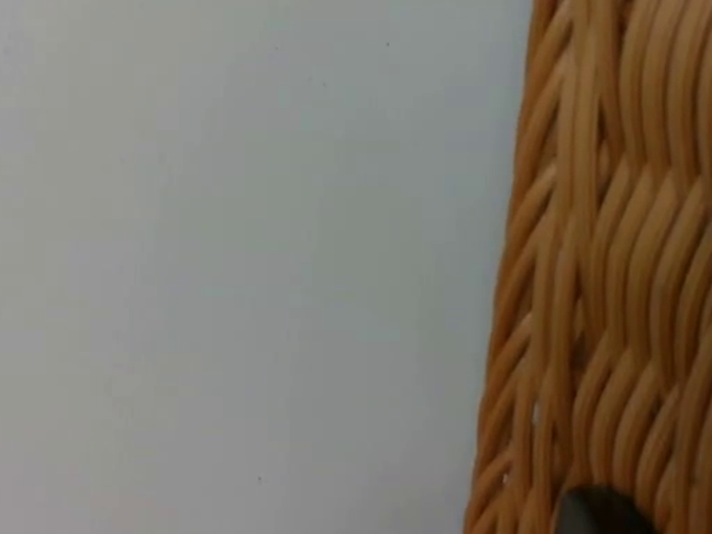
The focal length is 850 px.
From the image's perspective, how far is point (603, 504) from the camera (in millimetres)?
107

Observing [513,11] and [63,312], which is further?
[513,11]

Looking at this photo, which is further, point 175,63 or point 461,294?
point 461,294

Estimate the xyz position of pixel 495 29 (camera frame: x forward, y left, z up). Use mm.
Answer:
(278, -44, 76)

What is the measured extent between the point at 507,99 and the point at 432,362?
0.090m

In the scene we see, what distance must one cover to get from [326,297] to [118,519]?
8.7cm

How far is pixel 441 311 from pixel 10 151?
0.140 metres

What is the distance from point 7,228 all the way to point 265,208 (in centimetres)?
6.9

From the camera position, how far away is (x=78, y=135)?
21.6cm

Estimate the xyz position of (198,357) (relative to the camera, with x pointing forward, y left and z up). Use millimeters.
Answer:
(240, 45, -26)

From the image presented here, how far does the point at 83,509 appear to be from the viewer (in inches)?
8.98

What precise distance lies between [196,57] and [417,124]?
0.073 m

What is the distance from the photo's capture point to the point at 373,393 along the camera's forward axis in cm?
27.1

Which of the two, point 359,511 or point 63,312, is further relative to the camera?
point 359,511

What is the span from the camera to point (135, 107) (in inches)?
8.78

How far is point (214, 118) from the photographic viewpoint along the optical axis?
0.767ft

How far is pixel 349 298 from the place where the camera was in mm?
263

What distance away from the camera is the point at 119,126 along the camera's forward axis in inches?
8.72

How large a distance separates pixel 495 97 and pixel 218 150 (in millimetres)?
98

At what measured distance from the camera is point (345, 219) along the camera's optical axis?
258mm

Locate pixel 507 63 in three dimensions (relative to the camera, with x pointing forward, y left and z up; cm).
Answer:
(28.2, -4.9, 6.6)
